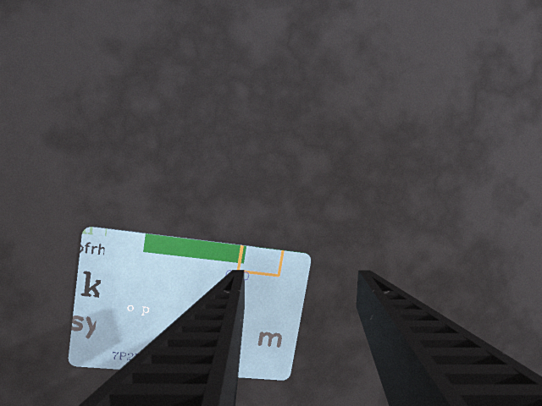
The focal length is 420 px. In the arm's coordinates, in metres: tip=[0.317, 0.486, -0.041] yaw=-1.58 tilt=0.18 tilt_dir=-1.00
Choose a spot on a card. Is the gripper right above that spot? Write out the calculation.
Card: at (169, 280)
Where the gripper would land: (283, 261)
Offset right in the image ≈ -0.043 m
Offset up in the image ≈ -0.005 m
Image right, in the arm's axes = (cos(yaw), sin(yaw)) = (cos(-1.58), sin(-1.58)) = (-0.009, -1.000)
Image up, in the arm's axes = (-sin(yaw), cos(yaw)) = (1.000, -0.009)
Move = offset right × image right + offset up × image up = -0.043 × (-0.009, -1.000) + (-0.005) × (1.000, -0.009) = (-0.005, 0.043) m
Target = tip + move = (0.317, 0.486) + (-0.005, 0.043) = (0.312, 0.529) m
Length of the move = √((-0.005)² + 0.043²) = 0.043 m
Lined up (within 0.02 m)? 0.043 ≥ 0.02, so no
